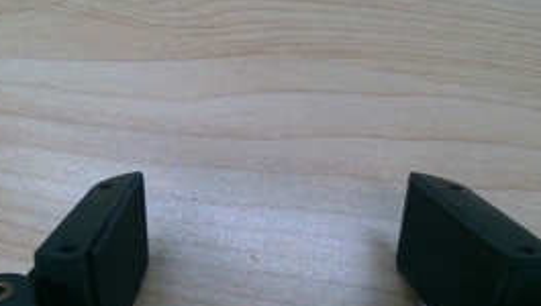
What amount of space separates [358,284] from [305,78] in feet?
0.21

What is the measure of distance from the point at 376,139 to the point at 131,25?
0.09 meters

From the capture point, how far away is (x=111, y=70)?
13.8cm

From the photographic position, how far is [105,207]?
0.08 m

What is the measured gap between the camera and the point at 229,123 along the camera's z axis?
13.1 cm

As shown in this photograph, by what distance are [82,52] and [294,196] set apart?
83 mm

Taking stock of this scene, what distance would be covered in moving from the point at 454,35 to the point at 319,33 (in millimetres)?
45

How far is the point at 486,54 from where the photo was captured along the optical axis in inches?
6.04

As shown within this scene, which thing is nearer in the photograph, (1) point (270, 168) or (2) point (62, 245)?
(2) point (62, 245)

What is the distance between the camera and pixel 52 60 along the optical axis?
0.14m

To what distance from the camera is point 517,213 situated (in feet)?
0.40

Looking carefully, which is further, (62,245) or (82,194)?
(82,194)

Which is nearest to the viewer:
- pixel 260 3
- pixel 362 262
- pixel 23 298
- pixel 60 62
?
pixel 23 298

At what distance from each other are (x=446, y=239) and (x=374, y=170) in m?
0.05

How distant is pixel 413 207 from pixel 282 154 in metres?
0.04

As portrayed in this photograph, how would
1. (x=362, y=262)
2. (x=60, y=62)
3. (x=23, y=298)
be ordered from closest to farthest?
(x=23, y=298) < (x=362, y=262) < (x=60, y=62)

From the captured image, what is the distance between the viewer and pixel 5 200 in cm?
11.2

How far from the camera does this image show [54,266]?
2.41 inches

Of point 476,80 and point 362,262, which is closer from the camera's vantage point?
point 362,262

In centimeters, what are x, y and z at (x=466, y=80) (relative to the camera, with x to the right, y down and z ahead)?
(6.1, -2.3, 14.7)

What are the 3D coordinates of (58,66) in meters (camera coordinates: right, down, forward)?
(-0.067, -0.027, 0.137)

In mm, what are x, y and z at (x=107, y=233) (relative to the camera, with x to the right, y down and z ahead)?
(-26, 13, 69)

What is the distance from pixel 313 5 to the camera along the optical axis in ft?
0.53
